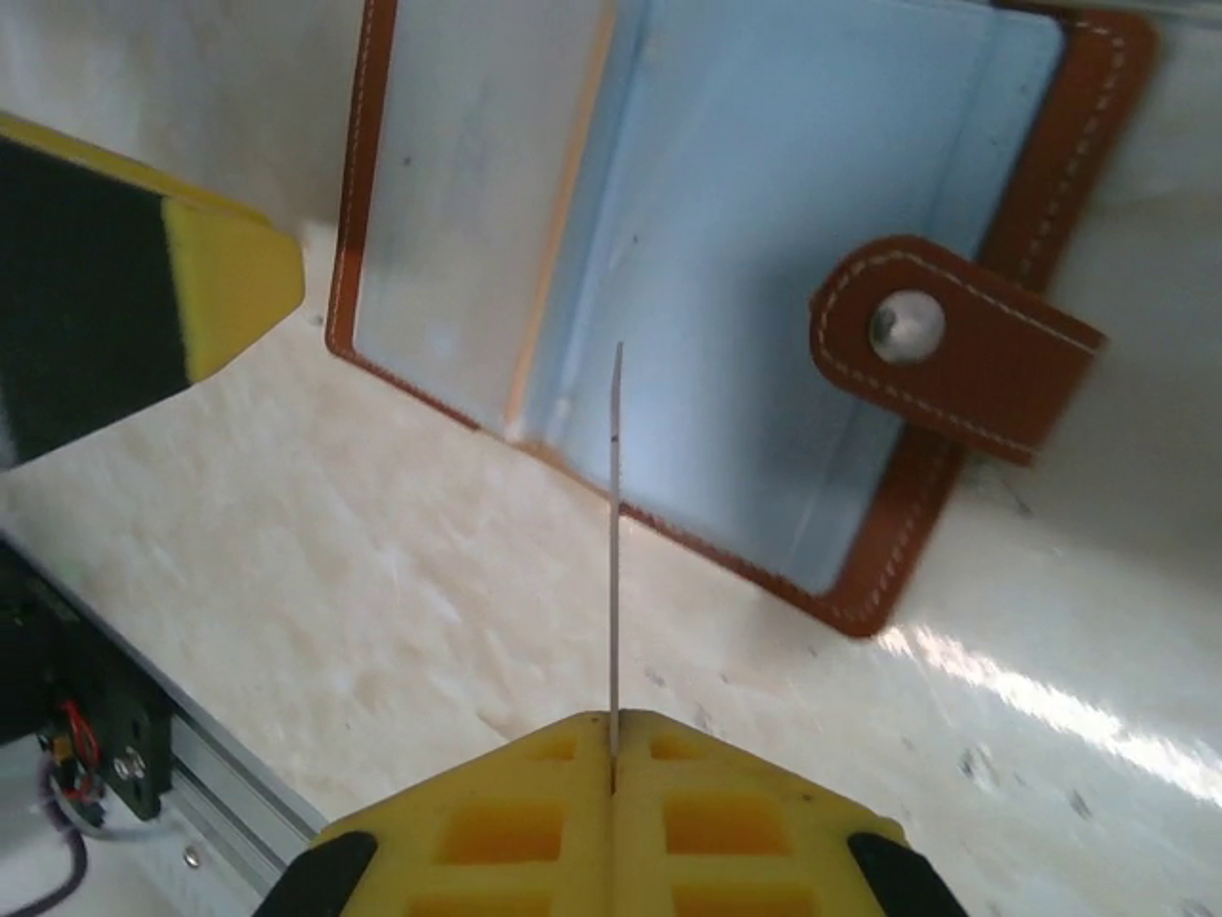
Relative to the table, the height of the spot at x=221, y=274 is 52 mm.
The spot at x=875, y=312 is 31 mm above the table.
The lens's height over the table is 138 mm.
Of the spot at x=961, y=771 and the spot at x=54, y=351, the spot at x=961, y=771 is lower.
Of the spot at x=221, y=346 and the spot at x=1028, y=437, the spot at x=221, y=346 is higher.
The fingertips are 68 mm off the table.
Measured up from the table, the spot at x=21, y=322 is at 84 mm.
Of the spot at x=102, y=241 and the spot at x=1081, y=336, the spot at x=1081, y=336 is lower.
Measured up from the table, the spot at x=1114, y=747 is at 0 mm.
